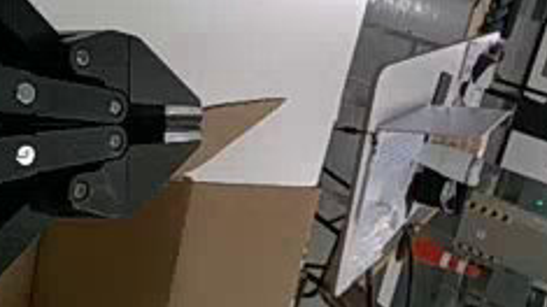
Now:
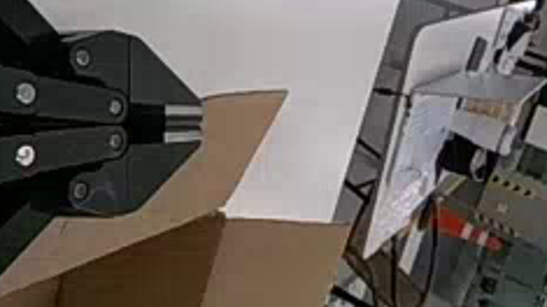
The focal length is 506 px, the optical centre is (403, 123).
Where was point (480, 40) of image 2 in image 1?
[445, 75]
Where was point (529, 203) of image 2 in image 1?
[507, 228]
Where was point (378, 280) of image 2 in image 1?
out of view
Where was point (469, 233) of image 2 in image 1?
[447, 262]
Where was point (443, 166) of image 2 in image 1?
[414, 198]
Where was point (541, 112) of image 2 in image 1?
[515, 137]
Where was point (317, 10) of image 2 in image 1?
[270, 66]
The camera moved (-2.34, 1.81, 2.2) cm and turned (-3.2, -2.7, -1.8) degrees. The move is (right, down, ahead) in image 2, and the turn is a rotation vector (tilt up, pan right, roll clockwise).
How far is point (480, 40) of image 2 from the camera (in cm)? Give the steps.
In image 1: (445, 75)
Lens distortion: small
Corrected for the turn = (445, 75) rotated by (3.2, 2.7, 1.8) degrees = (471, 48)
Disparity in x = 471 − 480 = -9 px, too small to triangulate
Depth ≈ 146.7 cm
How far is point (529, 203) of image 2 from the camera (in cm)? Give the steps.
In image 1: (507, 228)
Lens distortion: small
Corrected for the turn = (507, 228) rotated by (3.2, 2.7, 1.8) degrees = (528, 203)
Disparity in x = 528 − 529 = -1 px, too small to triangulate
Depth ≈ 831.1 cm
